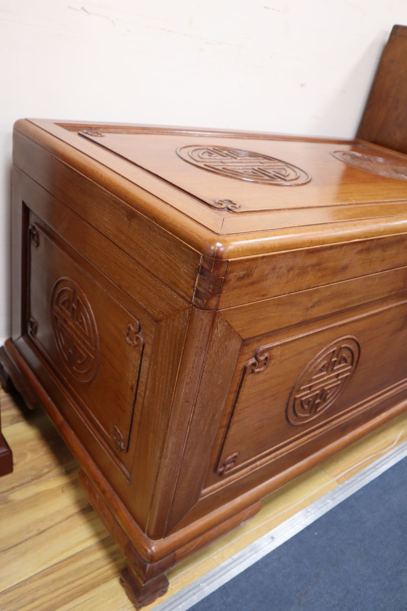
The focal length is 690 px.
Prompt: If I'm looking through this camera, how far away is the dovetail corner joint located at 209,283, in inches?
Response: 31

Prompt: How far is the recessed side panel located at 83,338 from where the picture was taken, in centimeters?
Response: 103

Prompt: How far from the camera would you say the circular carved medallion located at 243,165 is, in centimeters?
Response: 106

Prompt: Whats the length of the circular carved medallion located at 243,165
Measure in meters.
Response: 0.21

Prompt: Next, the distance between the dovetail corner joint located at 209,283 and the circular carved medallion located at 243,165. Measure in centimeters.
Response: 34

